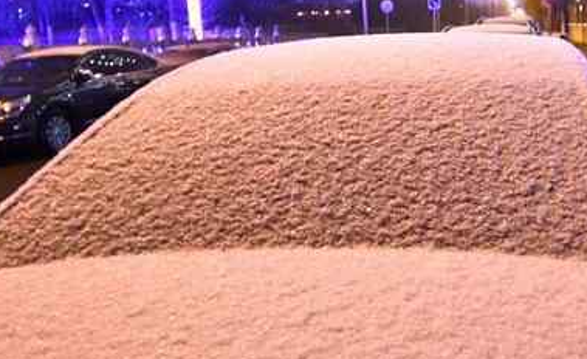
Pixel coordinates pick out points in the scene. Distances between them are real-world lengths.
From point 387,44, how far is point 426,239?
1187 millimetres

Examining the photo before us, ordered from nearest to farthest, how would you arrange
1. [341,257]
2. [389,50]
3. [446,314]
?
1. [446,314]
2. [341,257]
3. [389,50]

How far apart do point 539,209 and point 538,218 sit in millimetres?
35

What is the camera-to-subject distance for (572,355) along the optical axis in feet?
4.31

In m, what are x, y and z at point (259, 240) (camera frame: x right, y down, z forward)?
(-0.08, 0.16, 2.06)

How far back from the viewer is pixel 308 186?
2.19m

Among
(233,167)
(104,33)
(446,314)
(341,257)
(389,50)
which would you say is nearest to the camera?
(446,314)

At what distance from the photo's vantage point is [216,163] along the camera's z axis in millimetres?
2347

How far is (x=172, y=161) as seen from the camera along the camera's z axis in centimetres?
240

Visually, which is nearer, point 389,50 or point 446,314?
point 446,314

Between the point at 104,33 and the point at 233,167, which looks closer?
the point at 233,167

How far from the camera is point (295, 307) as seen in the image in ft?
5.32

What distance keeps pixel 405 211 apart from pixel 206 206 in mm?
566

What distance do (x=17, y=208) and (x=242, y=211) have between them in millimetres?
704

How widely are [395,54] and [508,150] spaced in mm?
737

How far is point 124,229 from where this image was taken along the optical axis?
223cm

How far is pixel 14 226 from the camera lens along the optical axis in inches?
92.6

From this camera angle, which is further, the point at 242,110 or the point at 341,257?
the point at 242,110

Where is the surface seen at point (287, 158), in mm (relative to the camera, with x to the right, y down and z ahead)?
(-12, -63, 2288)

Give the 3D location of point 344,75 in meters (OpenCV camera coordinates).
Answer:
(0.18, -0.36, 2.60)

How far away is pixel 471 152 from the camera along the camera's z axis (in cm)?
215

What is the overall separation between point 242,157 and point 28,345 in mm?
902

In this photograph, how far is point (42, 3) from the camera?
2652 inches
